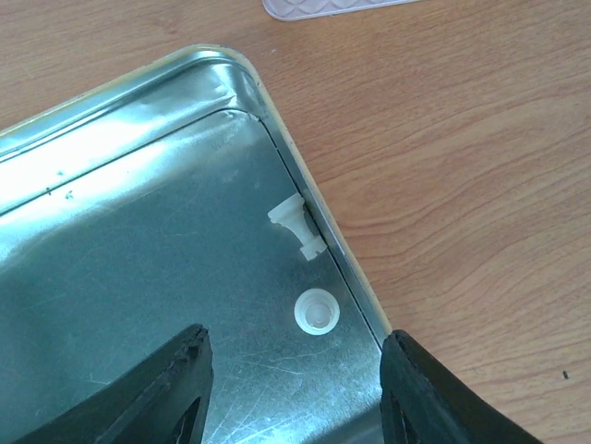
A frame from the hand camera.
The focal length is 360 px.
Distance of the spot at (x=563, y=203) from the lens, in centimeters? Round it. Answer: About 17 cm
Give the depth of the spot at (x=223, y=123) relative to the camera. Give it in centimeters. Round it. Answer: About 18 cm
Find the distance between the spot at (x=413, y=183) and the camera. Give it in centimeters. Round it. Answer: About 18 cm
